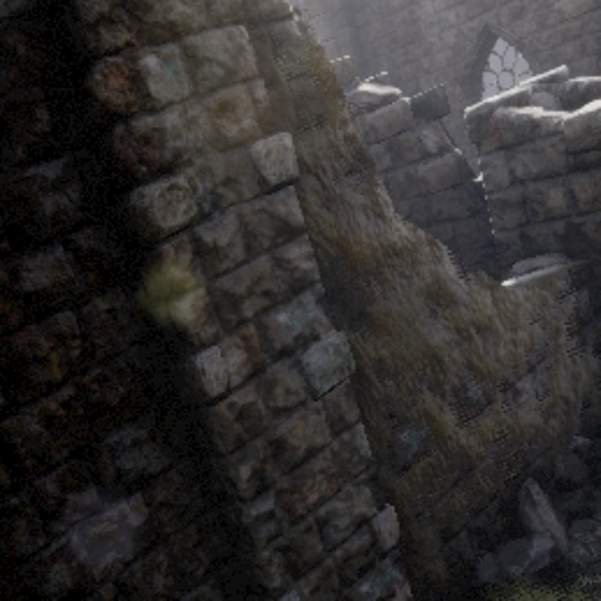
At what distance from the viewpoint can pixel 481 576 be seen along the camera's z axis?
6981mm

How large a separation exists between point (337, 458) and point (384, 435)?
892mm

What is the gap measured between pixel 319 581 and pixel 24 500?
2.26 meters

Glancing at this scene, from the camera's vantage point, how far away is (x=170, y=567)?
4.66 metres

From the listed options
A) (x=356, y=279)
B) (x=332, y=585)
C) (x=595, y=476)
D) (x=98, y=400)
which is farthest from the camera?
(x=595, y=476)

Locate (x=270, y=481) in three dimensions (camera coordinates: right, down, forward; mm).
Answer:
(-215, 1226, 4946)

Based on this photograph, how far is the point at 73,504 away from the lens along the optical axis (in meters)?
4.21

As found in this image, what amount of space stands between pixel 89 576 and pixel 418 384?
3397mm

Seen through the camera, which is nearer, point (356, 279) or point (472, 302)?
point (356, 279)

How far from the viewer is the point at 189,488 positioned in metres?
4.82

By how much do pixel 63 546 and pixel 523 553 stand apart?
4625 millimetres

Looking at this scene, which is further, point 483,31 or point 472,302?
point 483,31

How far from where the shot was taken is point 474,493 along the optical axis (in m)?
7.17

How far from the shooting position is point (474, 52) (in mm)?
19741

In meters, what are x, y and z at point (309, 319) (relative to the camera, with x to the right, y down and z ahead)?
(0.03, 0.15, 5.36)

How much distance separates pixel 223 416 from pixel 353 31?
18.4m

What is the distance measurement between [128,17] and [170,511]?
304 cm

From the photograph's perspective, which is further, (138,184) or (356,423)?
(356,423)

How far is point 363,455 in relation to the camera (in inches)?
222

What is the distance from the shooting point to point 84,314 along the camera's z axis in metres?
4.39

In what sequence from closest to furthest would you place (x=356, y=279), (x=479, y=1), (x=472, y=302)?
(x=356, y=279) → (x=472, y=302) → (x=479, y=1)

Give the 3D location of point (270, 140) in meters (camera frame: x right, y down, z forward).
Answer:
(-0.24, -1.03, 5.15)

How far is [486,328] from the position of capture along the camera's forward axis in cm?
737
